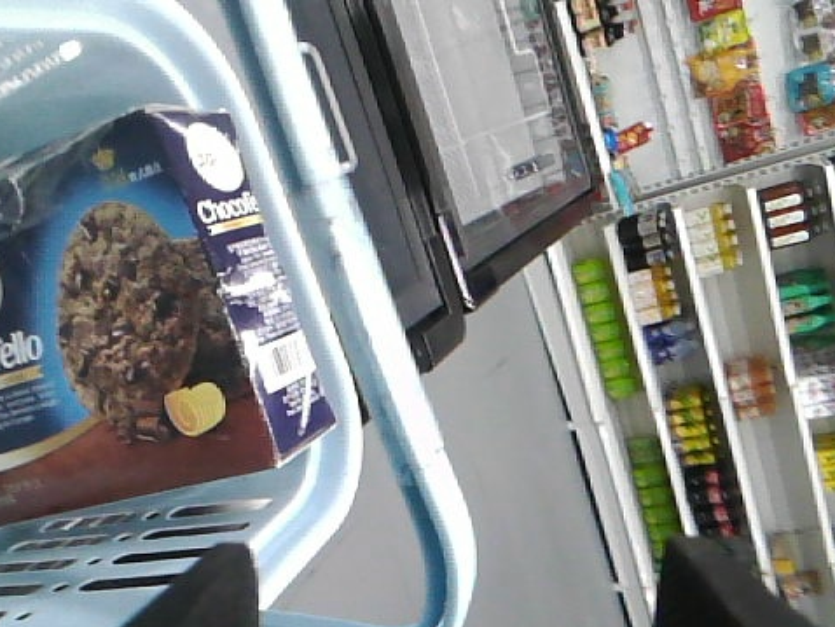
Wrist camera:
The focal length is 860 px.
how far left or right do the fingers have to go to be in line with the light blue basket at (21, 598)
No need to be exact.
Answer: left: 148 mm
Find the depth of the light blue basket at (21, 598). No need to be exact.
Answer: 296 mm
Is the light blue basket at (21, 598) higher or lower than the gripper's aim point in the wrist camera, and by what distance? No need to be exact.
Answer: down: 106 mm
